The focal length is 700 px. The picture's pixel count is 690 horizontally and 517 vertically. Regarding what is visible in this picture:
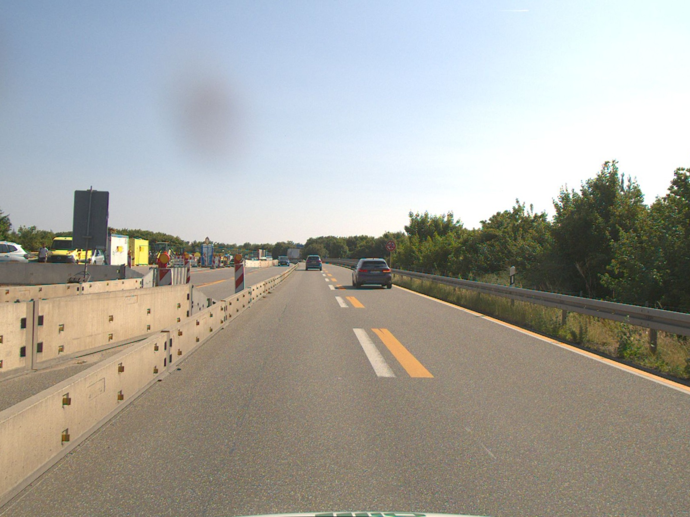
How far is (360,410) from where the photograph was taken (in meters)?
7.06

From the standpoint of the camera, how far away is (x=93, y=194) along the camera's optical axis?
2482 cm

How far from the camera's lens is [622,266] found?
19.8 m

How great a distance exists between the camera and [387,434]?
619 centimetres

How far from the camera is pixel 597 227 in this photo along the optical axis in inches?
999

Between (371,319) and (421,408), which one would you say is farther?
(371,319)

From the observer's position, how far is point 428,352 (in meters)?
11.5

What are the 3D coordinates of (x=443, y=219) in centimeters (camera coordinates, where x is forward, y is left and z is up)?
(7032, -997, 378)

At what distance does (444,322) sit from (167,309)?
6.76 m

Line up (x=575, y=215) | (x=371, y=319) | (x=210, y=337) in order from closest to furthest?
(x=210, y=337) → (x=371, y=319) → (x=575, y=215)

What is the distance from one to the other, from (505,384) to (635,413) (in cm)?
176

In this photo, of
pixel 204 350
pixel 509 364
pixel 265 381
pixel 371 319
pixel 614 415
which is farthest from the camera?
pixel 371 319

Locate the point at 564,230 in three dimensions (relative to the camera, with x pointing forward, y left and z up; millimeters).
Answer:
(27679, -8674, 1045)

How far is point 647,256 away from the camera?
66.9 ft

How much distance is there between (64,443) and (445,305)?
1831 cm

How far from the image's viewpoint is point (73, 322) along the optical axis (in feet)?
32.5

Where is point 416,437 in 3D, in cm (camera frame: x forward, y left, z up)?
(607, -62, -149)

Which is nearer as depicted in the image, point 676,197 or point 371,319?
point 371,319

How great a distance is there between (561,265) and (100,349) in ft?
62.9

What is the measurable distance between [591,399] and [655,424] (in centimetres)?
108

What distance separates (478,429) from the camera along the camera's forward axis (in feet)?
20.9

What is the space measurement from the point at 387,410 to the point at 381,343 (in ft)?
17.7

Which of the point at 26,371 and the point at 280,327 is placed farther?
the point at 280,327
